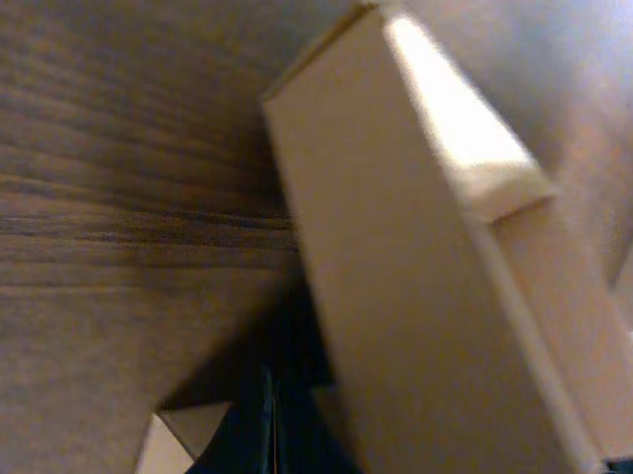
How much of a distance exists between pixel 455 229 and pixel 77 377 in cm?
10.3

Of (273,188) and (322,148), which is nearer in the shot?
(322,148)

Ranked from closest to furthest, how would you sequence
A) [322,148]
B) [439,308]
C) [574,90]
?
[439,308], [322,148], [574,90]

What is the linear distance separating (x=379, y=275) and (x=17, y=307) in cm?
8.3

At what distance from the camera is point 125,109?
9.9 cm

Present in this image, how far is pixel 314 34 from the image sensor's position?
13.3 cm

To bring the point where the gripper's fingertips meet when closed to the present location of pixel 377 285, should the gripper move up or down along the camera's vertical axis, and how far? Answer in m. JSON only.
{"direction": "up", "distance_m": 0.024}

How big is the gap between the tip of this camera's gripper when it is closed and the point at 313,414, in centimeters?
2.6

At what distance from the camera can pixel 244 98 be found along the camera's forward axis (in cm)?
12.2

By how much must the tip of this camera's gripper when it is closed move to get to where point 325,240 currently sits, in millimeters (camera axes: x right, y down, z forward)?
(10, -33, 7)

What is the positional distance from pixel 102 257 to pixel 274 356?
8.4 centimetres

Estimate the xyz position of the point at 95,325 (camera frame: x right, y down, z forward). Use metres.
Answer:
(-0.059, 0.024, 0.110)

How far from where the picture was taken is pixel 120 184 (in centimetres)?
10.3

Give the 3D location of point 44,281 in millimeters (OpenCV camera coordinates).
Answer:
(-65, 11, 97)

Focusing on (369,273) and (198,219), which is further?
(198,219)

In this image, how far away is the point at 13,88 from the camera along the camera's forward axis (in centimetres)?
8.2

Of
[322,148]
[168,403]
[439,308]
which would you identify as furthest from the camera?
[168,403]

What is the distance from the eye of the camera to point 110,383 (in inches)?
4.66

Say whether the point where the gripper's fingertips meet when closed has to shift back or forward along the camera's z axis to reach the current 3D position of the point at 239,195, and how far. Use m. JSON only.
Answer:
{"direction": "forward", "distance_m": 0.036}

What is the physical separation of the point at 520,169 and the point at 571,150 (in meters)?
0.198

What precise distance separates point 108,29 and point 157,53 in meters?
0.012

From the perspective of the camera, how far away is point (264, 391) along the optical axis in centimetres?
8.0

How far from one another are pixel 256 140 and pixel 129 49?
0.044m

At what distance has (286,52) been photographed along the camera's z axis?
0.419 ft

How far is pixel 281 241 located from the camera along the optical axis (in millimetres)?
151

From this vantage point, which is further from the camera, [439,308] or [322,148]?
[322,148]

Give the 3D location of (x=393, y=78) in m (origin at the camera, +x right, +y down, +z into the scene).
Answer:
(0.017, -0.034, 0.094)
